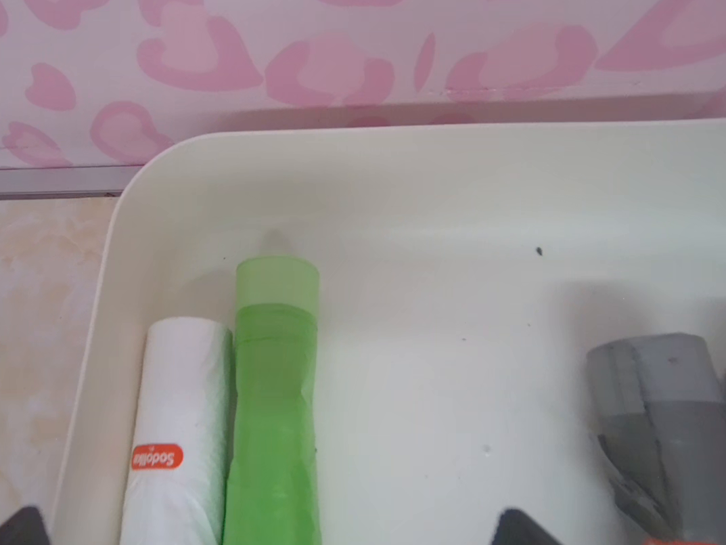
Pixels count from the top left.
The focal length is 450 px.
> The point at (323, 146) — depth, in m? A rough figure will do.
0.23 metres
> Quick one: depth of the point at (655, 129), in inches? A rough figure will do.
9 inches
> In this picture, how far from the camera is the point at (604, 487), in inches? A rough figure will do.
10 inches
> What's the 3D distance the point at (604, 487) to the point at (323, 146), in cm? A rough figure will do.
20 centimetres
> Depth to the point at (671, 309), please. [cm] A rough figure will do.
28 centimetres
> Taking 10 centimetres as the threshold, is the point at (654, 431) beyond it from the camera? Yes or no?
yes
